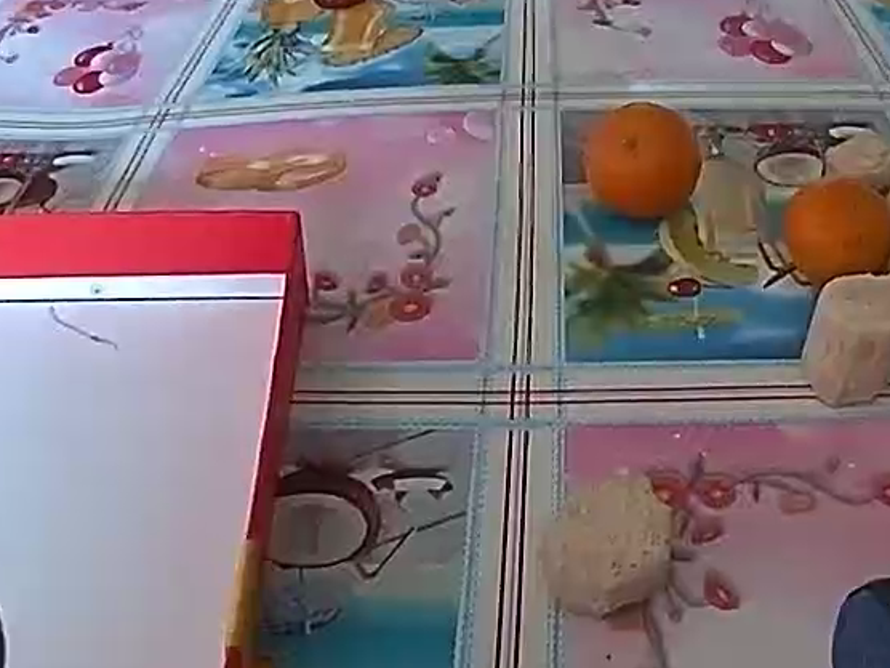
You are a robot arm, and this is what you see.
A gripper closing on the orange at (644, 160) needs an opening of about 0.036 meters.
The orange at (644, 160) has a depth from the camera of 0.283 meters.
